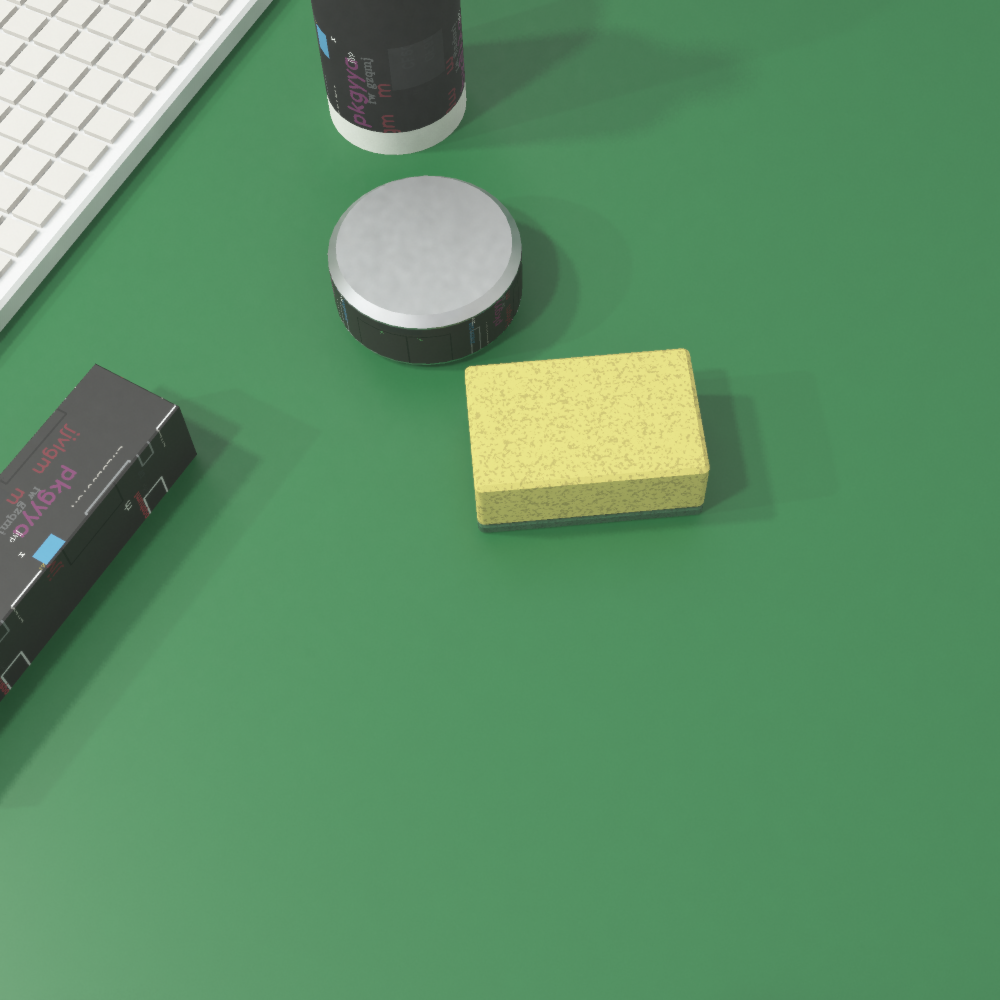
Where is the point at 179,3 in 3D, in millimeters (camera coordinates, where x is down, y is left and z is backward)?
(-249, 161, -786)

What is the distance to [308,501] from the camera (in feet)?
2.162

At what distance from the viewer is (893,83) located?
76.9cm

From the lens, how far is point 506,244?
2.232ft

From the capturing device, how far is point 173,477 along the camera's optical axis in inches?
26.04

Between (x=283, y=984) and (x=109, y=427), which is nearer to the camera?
(x=283, y=984)

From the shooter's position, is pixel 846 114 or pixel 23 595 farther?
pixel 846 114

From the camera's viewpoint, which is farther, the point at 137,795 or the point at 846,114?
the point at 846,114

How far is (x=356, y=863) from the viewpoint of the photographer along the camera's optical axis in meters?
0.581

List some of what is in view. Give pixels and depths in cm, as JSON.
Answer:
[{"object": "can", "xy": [426, 269], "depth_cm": 67.5}]

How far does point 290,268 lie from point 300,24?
15.7 centimetres

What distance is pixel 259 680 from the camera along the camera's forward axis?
0.619 metres

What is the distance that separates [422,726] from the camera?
607 millimetres

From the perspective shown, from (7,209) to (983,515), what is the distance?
45.6 centimetres

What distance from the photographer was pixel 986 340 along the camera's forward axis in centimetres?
69.1

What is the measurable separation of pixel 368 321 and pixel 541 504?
114 millimetres

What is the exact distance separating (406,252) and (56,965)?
32.1 cm

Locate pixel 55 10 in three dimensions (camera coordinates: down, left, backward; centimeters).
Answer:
(-24.6, 22.4, -78.8)
